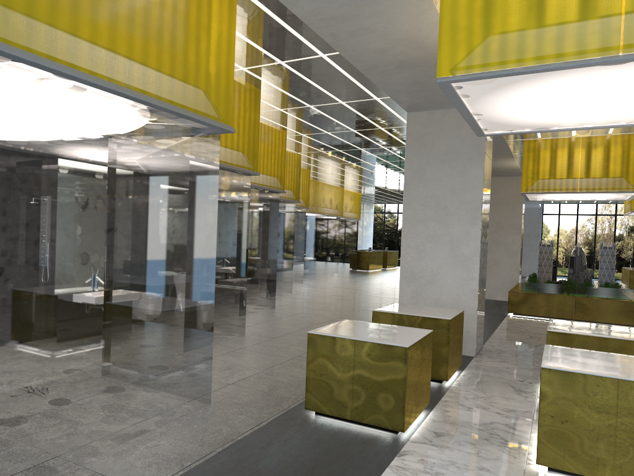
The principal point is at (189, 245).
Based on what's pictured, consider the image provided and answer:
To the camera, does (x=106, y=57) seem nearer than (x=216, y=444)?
Yes

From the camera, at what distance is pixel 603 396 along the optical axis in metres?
5.30

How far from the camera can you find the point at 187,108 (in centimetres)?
656

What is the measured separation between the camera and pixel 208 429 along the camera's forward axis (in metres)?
6.55

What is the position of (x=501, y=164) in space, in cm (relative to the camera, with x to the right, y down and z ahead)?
(1153, -299, 1944)

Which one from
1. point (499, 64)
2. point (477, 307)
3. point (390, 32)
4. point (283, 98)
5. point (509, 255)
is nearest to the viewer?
point (499, 64)

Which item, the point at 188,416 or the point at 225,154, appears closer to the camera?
the point at 188,416

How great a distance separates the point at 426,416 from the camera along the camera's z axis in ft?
24.1

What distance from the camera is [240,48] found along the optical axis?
9.89 m

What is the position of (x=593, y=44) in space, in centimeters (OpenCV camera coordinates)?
(374, -186, 488)

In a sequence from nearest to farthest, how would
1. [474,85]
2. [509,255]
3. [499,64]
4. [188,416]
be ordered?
[499,64] < [474,85] < [188,416] < [509,255]

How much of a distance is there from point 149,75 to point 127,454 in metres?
4.18

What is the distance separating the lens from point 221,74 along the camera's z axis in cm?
717

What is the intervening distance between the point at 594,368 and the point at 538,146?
1441 centimetres

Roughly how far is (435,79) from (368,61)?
5.64ft

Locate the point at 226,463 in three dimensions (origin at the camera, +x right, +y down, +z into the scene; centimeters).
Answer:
(40, 230, 560)

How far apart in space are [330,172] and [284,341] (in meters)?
17.8

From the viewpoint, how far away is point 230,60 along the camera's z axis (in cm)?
733

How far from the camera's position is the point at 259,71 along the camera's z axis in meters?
11.2

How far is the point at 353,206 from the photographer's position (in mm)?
38968

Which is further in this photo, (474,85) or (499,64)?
(474,85)

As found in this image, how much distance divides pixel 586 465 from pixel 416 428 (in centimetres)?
184

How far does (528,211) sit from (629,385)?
4255 cm
